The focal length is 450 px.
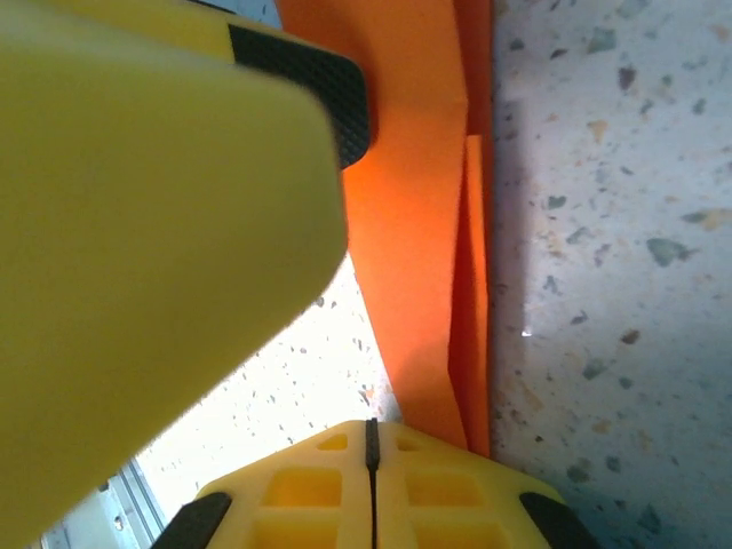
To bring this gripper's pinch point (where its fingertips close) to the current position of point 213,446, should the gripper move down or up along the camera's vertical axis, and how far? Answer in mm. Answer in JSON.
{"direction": "down", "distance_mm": 30}

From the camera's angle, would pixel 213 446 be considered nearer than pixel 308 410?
No

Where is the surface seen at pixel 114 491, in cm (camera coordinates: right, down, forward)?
(-18.1, 15.2, 31.8)

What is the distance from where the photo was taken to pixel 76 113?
0.84 inches

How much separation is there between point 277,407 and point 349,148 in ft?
0.28

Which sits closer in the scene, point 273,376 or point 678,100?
point 678,100

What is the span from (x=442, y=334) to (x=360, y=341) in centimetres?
2.5

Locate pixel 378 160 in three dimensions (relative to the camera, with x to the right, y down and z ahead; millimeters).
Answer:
(2, -21, 79)

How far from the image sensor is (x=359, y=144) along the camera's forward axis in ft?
0.24

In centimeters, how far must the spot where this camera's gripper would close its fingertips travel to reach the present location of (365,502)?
3.3

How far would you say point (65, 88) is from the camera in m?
0.02

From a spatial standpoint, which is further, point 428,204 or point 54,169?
point 428,204

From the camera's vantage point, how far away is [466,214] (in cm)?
6.9

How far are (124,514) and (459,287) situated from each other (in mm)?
339

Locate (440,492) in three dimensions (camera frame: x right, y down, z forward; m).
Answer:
(0.012, 0.034, 0.071)

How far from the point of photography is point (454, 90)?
0.07 metres

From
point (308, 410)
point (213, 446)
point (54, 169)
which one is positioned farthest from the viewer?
point (213, 446)

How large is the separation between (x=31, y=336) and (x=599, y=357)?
62 mm

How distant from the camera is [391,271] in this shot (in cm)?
8.2

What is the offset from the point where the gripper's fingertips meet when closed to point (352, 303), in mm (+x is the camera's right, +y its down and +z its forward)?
(-5, -29, 4)

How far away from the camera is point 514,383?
0.233 feet

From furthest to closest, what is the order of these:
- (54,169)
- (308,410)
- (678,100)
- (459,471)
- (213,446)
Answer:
(213,446), (308,410), (459,471), (678,100), (54,169)

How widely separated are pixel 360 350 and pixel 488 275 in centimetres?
3.8

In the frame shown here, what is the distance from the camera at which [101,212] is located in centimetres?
2.3

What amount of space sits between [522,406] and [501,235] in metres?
0.03

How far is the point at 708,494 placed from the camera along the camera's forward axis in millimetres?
54

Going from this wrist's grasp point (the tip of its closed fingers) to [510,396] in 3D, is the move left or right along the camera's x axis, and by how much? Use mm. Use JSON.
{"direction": "right", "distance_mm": 22}
